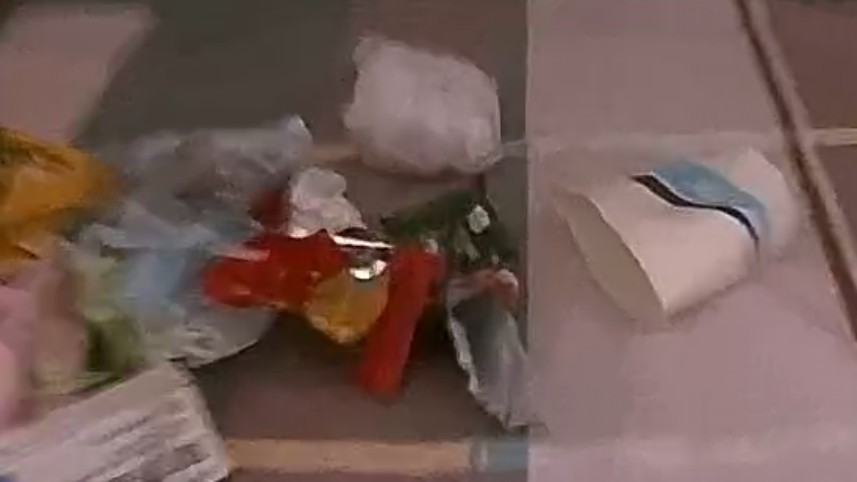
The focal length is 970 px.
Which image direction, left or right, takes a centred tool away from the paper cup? Left.
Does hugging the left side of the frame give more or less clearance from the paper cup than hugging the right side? More.
